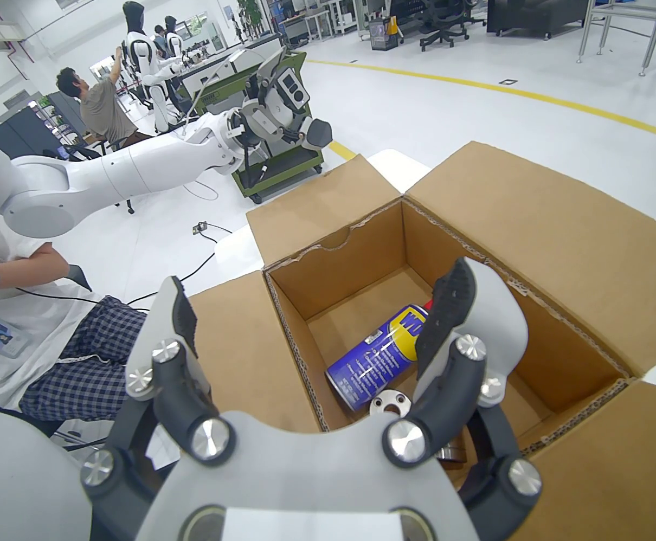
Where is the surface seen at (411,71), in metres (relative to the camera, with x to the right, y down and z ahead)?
(0.950, -2.271, 2.809)

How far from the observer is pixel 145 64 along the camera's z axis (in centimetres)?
208.0

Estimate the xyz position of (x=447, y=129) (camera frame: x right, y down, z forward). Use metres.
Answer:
(0.896, -1.069, 1.910)

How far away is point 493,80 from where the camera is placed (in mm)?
2221

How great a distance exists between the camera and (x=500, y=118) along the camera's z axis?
182.4cm

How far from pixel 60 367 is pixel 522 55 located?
4.074 meters

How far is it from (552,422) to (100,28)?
7209mm

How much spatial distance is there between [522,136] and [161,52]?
3.300m

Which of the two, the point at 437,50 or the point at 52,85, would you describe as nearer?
the point at 437,50

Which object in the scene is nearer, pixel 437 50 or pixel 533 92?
pixel 533 92

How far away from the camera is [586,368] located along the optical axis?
8.50 inches

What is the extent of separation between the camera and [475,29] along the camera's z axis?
10.641ft

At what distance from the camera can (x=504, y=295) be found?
0.084 metres

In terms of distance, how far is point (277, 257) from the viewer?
374 mm

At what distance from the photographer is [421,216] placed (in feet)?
1.132

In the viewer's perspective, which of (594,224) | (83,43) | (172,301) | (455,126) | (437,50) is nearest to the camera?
(172,301)

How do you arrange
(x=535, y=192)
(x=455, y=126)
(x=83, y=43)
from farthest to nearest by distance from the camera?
(x=83, y=43)
(x=455, y=126)
(x=535, y=192)

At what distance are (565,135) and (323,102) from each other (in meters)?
2.326

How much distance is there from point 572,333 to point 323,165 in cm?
203.8

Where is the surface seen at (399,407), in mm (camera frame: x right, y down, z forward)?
(92, 178, 339)

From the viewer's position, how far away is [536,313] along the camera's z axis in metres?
0.238

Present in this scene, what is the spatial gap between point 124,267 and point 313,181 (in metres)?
1.965

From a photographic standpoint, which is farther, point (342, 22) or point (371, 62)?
point (342, 22)
